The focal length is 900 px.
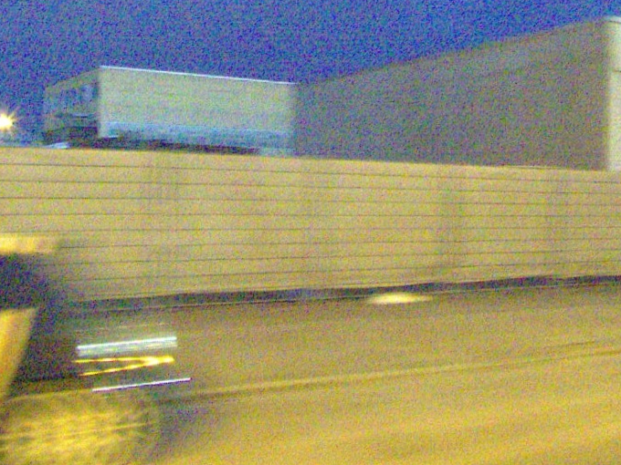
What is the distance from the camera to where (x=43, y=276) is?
4997mm

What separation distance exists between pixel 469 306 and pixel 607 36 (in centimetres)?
1046

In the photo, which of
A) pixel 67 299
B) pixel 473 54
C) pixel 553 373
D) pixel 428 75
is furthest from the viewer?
pixel 428 75

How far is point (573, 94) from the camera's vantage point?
21.9m

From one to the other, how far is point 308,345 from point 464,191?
6.01 m

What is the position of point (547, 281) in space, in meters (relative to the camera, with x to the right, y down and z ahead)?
(4.58, 0.90, 17.41)

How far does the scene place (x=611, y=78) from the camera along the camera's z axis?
68.8 feet

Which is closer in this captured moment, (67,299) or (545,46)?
(67,299)

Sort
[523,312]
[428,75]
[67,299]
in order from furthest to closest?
1. [428,75]
2. [523,312]
3. [67,299]

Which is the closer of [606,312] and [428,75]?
[606,312]

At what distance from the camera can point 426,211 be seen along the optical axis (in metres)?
14.5

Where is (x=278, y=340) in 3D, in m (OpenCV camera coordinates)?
(-0.34, 1.14, 9.90)

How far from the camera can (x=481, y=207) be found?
1506 cm

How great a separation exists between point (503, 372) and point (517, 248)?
6938 millimetres

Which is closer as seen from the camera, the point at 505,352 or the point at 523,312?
the point at 505,352

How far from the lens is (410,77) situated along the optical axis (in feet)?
90.0

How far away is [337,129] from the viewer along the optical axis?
31.2 meters

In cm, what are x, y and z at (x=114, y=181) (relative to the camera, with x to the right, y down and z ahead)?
(-255, -64, 1169)

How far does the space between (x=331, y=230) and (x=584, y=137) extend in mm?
10505

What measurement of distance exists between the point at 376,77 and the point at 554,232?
14.1 m

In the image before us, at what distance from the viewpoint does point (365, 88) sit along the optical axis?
29656 mm

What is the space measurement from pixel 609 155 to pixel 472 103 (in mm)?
5104

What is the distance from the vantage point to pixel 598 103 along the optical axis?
2122 centimetres
